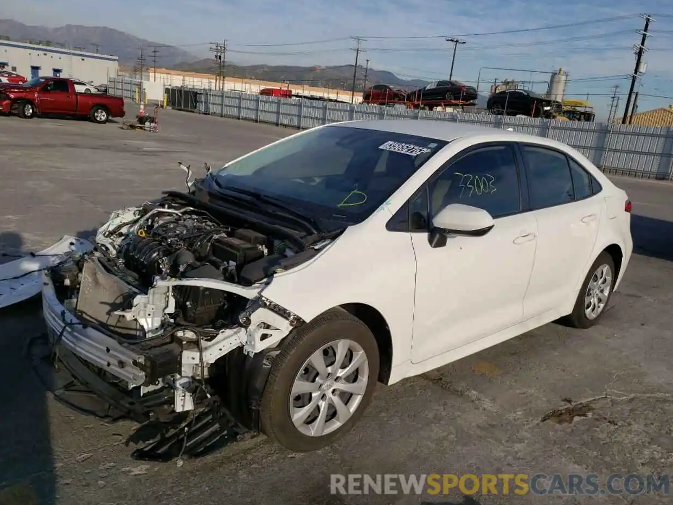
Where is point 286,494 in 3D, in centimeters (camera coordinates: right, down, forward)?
(-24, 118, 273)

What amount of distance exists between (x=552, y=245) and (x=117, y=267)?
3068 millimetres

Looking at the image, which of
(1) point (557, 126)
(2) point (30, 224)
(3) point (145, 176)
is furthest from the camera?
(1) point (557, 126)

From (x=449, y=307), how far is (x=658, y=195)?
1607cm

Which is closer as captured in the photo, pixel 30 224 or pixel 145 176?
pixel 30 224

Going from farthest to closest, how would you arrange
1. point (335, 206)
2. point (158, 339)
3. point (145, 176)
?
1. point (145, 176)
2. point (335, 206)
3. point (158, 339)

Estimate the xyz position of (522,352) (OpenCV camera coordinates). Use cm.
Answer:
(153, 83, 460)

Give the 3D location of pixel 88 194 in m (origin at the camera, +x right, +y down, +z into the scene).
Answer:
(-4.11, -0.96, 9.31)

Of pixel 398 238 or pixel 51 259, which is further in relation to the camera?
pixel 51 259

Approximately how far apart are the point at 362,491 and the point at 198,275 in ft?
4.50

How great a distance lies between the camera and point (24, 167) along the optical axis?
11.5m

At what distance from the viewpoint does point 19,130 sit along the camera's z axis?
60.7 feet

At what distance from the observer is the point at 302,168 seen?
4.12m

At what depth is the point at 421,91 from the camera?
34.7 metres

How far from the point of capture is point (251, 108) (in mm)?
41629

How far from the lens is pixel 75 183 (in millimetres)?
10182

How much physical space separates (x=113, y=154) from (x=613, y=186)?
43.5ft

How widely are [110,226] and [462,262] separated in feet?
7.77

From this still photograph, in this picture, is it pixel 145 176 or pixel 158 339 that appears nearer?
pixel 158 339

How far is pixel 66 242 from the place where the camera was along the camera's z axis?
4988mm

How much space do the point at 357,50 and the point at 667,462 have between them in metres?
77.2

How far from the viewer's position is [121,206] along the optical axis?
8530 mm

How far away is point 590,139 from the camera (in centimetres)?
2483
